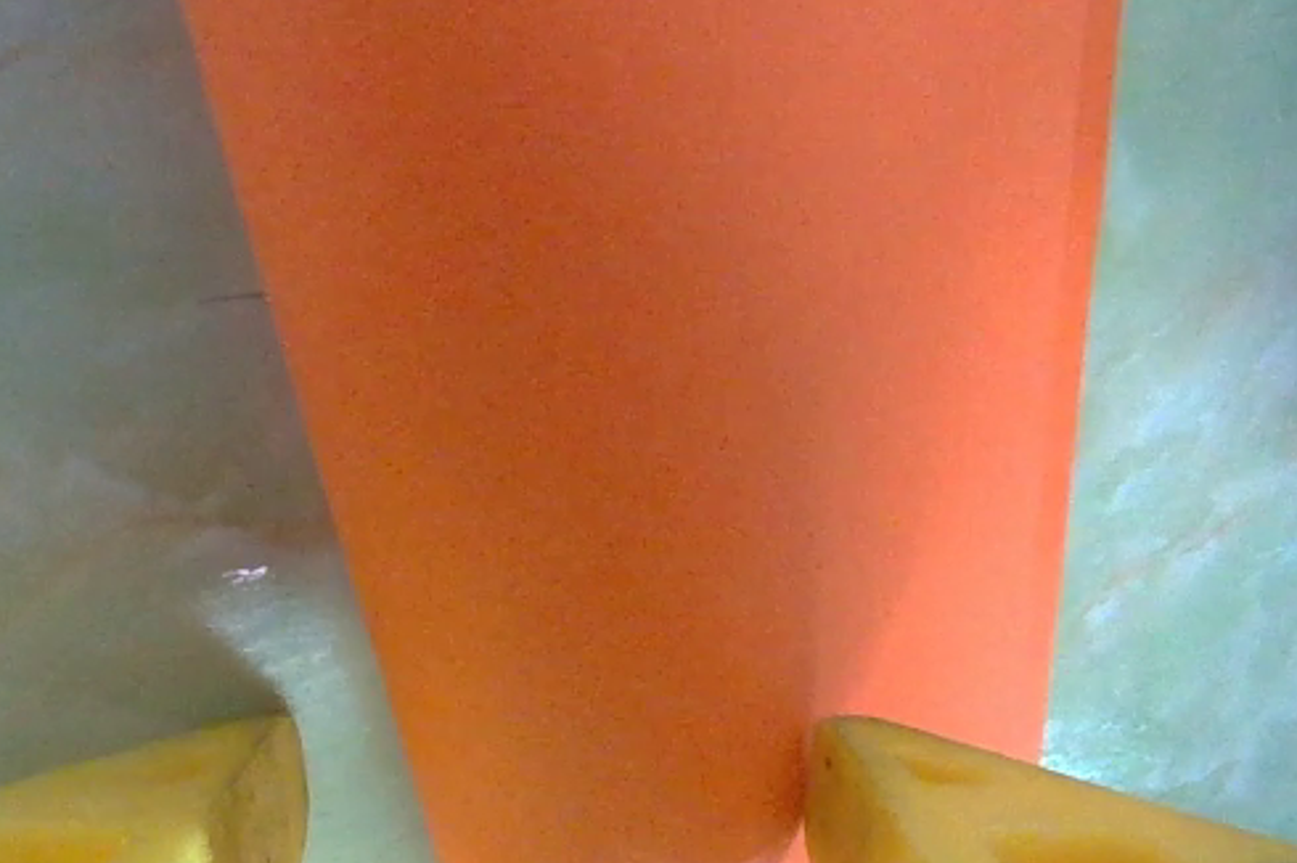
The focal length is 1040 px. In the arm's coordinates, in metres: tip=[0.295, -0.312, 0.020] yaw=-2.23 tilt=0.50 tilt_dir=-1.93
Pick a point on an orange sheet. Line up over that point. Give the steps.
Orange sheet: pixel (660, 86)
Spot straight below the gripper: (530, 674)
Offset right in the picture: about 0.011 m
Offset up in the picture: about 0.054 m
Picture right, in the arm's axes = (cos(yaw), sin(yaw)) = (cos(-2.23), sin(-2.23)) = (-0.612, -0.790)
Picture up, in the arm's axes = (-sin(yaw), cos(yaw)) = (0.790, -0.612)
Move = offset right * picture right + offset up * picture up = 0.011 * (-0.612, -0.790) + 0.054 * (0.790, -0.612) = (0.036, -0.042) m
Goal = tip + move = (0.295, -0.312) + (0.036, -0.042) = (0.331, -0.354) m
Length of the move = sqrt(0.036^2 + (-0.042)^2) = 0.055 m
Lined up to begin with (within 0.02 m)? 0.055 >= 0.02, so no
